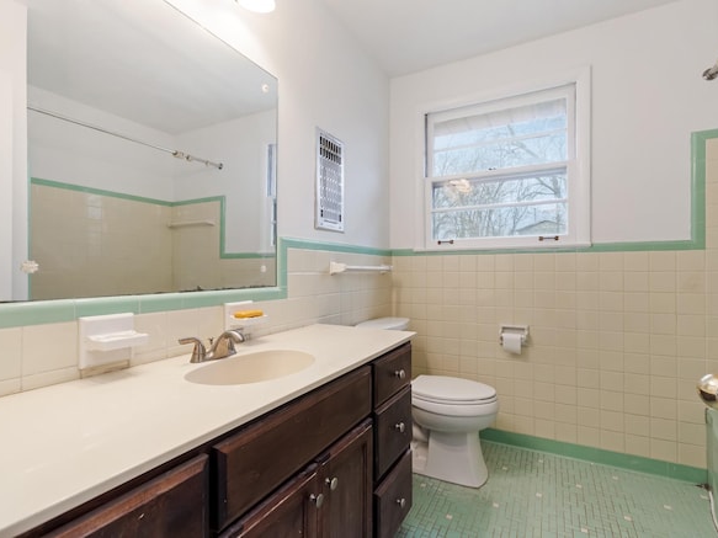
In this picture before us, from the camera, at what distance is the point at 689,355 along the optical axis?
68.6 inches

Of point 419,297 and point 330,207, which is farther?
point 419,297

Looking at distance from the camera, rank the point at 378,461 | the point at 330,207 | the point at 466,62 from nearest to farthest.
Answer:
1. the point at 378,461
2. the point at 330,207
3. the point at 466,62

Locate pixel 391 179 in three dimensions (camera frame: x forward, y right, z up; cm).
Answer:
(249, 23, 65)

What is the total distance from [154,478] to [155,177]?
3.00 feet

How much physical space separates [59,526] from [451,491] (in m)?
1.70

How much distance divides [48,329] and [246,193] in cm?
79

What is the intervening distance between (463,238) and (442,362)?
840 mm

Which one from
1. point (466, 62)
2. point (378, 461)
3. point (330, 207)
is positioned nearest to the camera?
point (378, 461)

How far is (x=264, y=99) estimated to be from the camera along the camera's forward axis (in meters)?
1.45

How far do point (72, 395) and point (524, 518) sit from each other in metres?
1.73

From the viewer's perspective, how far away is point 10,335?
740 mm

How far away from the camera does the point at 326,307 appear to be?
175 centimetres

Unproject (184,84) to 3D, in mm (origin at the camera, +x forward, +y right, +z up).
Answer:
(1203, -610, 644)

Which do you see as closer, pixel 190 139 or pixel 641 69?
pixel 190 139

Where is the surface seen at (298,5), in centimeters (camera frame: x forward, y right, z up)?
(161, -28, 123)

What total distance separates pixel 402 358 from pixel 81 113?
1.25 metres

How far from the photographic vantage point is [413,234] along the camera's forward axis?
7.94 ft

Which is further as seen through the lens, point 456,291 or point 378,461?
point 456,291

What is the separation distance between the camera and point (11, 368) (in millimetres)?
735

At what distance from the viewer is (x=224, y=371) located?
105 centimetres

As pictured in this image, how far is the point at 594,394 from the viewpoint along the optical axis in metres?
1.93

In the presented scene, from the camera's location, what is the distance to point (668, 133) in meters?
1.78
